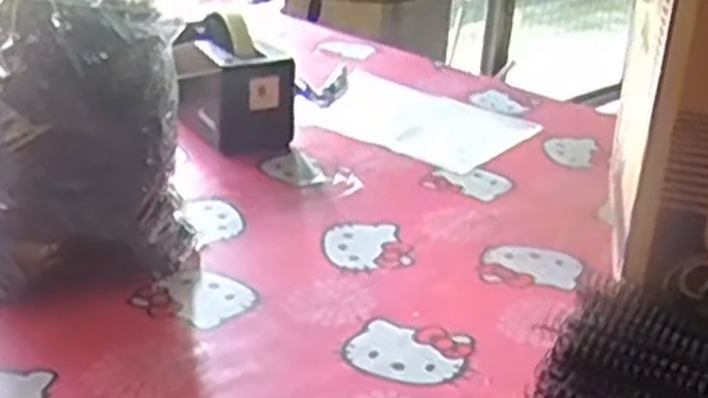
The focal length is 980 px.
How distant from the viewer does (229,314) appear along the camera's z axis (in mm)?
688

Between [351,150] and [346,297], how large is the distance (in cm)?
30.3

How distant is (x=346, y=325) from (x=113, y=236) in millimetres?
170

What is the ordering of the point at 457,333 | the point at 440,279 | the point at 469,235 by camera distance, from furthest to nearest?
the point at 469,235 → the point at 440,279 → the point at 457,333

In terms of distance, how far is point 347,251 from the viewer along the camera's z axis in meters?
0.79

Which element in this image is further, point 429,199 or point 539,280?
point 429,199

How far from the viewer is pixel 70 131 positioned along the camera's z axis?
64.3 cm

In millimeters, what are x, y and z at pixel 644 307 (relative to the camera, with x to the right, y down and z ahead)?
(186, 69, 627)

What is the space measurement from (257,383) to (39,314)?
0.538 ft

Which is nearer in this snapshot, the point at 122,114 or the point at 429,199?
the point at 122,114

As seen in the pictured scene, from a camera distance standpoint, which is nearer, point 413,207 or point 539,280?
point 539,280

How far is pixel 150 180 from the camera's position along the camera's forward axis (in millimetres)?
681

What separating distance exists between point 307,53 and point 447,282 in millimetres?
742

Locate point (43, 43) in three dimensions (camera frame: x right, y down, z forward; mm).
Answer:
(-196, -98, 627)

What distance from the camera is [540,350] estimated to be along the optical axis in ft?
2.17

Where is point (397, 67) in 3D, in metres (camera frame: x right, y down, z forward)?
(0.058, -0.174, 1.292)

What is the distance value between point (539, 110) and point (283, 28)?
50.6 centimetres

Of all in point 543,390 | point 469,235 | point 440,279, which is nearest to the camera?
point 543,390

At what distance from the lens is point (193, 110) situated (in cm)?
98.2

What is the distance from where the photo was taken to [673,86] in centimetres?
60.4

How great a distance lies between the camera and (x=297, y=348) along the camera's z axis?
657mm

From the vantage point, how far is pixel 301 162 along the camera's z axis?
94.6cm

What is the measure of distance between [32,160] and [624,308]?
39.4 cm
